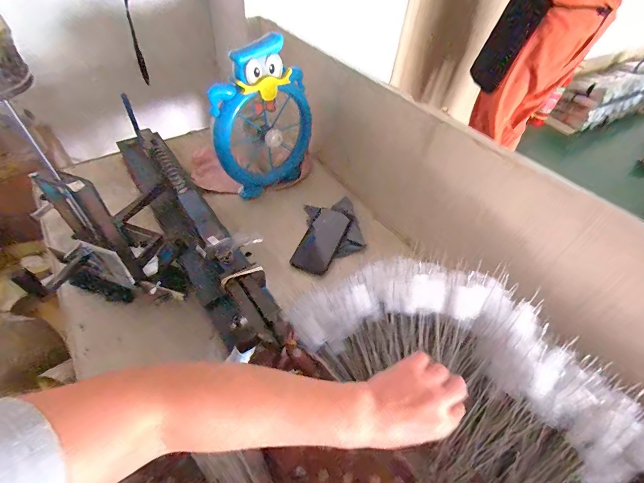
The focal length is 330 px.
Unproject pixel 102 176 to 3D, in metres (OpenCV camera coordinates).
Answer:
(-0.572, -0.168, 0.855)

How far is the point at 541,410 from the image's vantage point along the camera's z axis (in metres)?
0.391

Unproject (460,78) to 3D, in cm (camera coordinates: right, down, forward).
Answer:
(81.6, -96.0, 194.1)

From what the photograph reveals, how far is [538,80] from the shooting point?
1415mm

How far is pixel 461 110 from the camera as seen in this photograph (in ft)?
6.828

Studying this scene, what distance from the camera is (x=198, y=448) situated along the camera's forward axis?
0.915ft

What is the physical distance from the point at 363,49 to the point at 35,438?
1.607m

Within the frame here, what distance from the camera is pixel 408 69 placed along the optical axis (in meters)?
1.672

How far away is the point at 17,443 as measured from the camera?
0.615ft

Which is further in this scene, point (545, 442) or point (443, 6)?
point (443, 6)

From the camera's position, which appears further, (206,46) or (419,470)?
(206,46)

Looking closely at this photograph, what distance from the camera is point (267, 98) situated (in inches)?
24.86

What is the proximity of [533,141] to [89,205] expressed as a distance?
261.9 cm

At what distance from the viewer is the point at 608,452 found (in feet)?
1.172

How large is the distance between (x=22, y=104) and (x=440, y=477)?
140.8cm

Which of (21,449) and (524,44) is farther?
(524,44)

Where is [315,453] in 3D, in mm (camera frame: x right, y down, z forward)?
(-8, 255, 395)

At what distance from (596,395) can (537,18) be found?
147.7 centimetres

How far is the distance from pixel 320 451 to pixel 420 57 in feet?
5.888

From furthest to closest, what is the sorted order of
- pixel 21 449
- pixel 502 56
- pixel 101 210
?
pixel 502 56 → pixel 101 210 → pixel 21 449

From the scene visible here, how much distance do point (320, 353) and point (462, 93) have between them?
6.814 ft

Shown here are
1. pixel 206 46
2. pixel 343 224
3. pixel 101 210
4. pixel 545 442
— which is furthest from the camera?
pixel 206 46

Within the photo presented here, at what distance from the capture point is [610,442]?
363 mm
